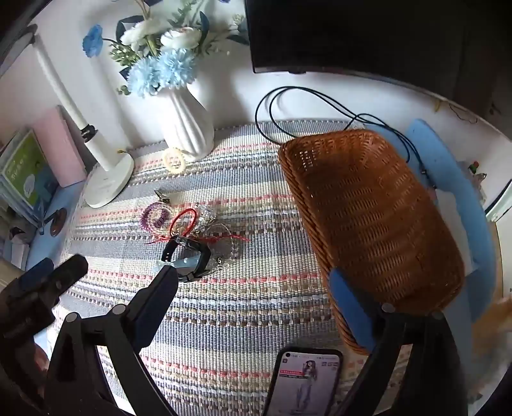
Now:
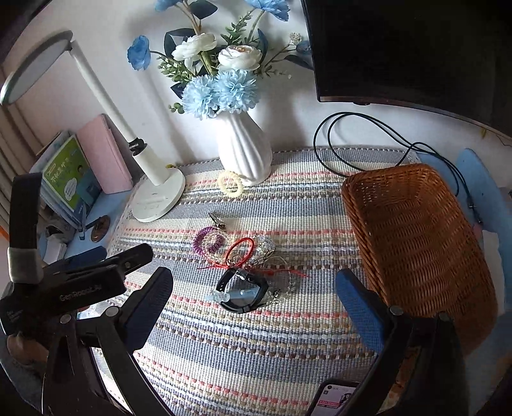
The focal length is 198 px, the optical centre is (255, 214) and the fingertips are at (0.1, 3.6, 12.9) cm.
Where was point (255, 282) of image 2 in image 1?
[197, 248]
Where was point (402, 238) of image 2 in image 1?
[347, 199]
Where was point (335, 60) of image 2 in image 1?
[269, 29]
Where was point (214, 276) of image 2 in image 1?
[161, 249]
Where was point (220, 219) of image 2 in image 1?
[165, 194]
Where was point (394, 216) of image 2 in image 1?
[336, 179]
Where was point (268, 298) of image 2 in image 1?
[212, 265]
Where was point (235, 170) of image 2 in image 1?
[177, 146]
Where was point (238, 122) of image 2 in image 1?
[179, 99]
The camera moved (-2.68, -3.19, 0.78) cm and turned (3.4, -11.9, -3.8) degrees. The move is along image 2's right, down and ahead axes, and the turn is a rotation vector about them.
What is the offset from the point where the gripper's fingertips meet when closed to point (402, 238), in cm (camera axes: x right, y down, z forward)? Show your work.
In image 1: (347, 199)
Lens distortion: too large to triangulate
Estimated depth ≈ 23.3 cm
Right of the camera ≈ 22.0 cm
Down from the camera ≈ 3.6 cm
Offset = (right, down, depth) − fingertips = (22.0, 3.6, 23.3) − (0.1, 3.6, 12.9) = (21.9, 0.0, 10.4) cm
Is that point where the fingertips would close? no
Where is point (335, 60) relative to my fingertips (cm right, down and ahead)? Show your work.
In image 1: (269, 29)
Lens distortion: too large to triangulate
Estimated depth ≈ 17.0 cm
Right of the camera ≈ 9.7 cm
Down from the camera ≈ -18.6 cm
Offset = (right, down, depth) − fingertips = (9.7, -18.6, 17.0) − (0.1, 3.6, 12.9) = (9.6, -22.2, 4.1) cm
Is that point where the fingertips would close? no
